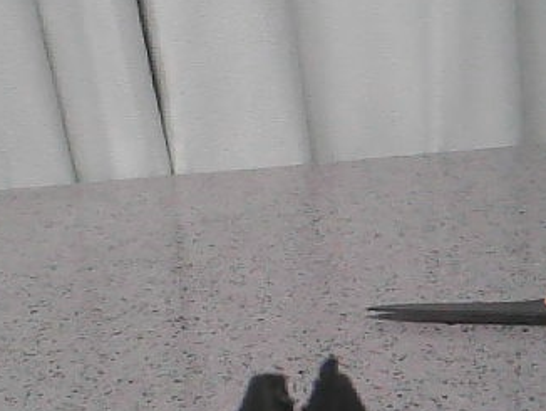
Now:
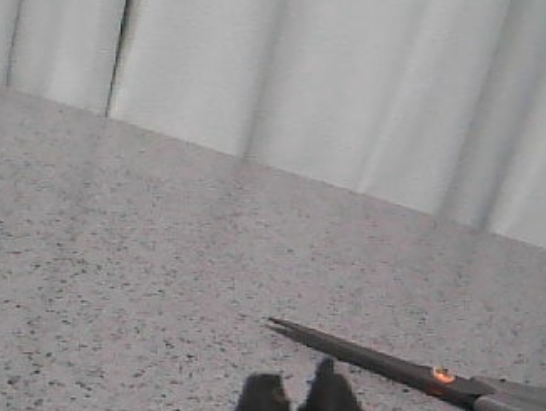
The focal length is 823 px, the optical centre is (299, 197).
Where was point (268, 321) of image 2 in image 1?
[369, 311]
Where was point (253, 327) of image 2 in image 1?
[357, 322]
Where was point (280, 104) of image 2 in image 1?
[326, 99]
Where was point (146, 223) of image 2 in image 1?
[232, 261]
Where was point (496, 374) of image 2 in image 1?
out of view
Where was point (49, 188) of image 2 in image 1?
[135, 262]
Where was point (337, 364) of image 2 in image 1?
[449, 329]
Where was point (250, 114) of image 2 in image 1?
[301, 120]
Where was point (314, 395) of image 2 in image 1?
on the gripper
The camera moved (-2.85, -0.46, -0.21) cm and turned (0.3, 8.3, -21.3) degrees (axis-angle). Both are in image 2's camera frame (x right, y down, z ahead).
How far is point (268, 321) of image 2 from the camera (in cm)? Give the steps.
Match in image 1: (369, 311)
Lens distortion: small
With the camera's turn undone = (369, 311) rotated by (-0.3, -8.3, 21.3) degrees = (205, 311)
Parallax in x = 205 − 268 = -63 px
Pixels from centre = 205 − 299 = -94 px
Depth = (focal length × move right − pixels from centre × move ahead) / parallax = (823 × (-2.85) − (-94) × (-0.21)) / (-63) = (-2345.55 − 19.74) / (-63) = -2365.29 / (-63) = 37.5 cm
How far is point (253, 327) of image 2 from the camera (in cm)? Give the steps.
Match in image 1: (357, 322)
Lens distortion: small
With the camera's turn undone = (357, 322) rotated by (-0.3, -8.3, 21.3) degrees = (190, 317)
Parallax in x = 190 − 253 = -63 px
Pixels from centre = 190 − 299 = -109 px
Depth = (focal length × move right − pixels from centre × move ahead) / parallax = (823 × (-2.85) − (-109) × (-0.21)) / (-63) = (-2345.55 − 22.89) / (-63) = -2368.44 / (-63) = 37.6 cm
